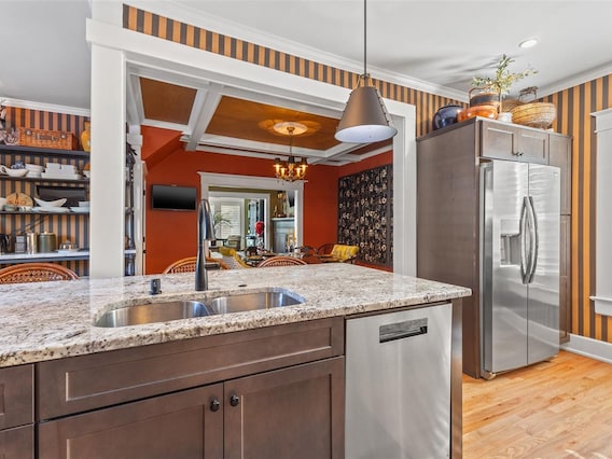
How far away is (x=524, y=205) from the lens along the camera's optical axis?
108 inches

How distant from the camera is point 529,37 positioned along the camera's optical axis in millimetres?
2551

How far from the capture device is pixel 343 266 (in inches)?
95.9

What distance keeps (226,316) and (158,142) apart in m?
4.07

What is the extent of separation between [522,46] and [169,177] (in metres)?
5.10

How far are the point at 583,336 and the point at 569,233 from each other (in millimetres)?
1045

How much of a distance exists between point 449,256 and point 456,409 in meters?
1.62

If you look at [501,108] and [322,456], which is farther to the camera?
[501,108]

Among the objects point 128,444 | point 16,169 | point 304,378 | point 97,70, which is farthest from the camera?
point 16,169

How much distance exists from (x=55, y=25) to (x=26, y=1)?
260mm

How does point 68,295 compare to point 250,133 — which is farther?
point 250,133

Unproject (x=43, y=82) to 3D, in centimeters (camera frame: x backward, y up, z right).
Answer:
(-340, 154, -275)

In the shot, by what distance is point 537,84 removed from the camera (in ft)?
11.2

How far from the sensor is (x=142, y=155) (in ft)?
14.2

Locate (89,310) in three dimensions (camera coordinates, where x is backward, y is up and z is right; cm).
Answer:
(-120, -30, -80)

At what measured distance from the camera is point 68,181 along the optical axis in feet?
13.0

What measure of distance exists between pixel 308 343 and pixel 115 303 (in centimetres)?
81

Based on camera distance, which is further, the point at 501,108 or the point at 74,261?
the point at 74,261

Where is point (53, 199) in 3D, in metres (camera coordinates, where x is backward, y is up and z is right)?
(-4.05, 0.37, -3.16)

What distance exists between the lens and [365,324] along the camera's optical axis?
1331 millimetres

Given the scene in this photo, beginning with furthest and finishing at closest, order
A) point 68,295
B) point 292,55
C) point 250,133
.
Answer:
point 250,133
point 292,55
point 68,295

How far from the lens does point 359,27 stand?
7.95ft

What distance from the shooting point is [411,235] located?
329 cm
